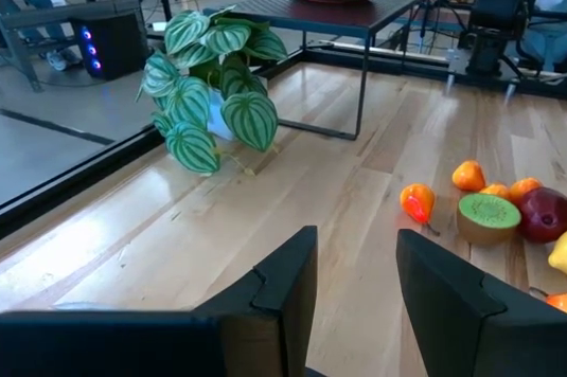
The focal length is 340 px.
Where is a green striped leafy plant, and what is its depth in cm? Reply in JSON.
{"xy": [215, 41], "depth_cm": 35.6}
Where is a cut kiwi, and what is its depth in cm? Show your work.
Position in the image: (489, 216)
Edges: (457, 219), (519, 219)
Size in the image = 519 - 457 = 62 px
Physical size ≈ 4.9 cm
Depth = focal length * physical size / size in the image = 340 * 4.9 / 62 = 26.9 cm
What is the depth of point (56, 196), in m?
0.321
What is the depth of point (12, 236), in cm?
28.2
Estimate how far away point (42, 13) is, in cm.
267.6
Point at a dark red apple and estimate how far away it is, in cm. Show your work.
Position in the image: (545, 207)
Edges: (547, 187), (547, 241)
Size in the image = 241 - 187 = 54 px
Physical size ≈ 4.7 cm
Depth = focal length * physical size / size in the image = 340 * 4.7 / 54 = 29.6 cm
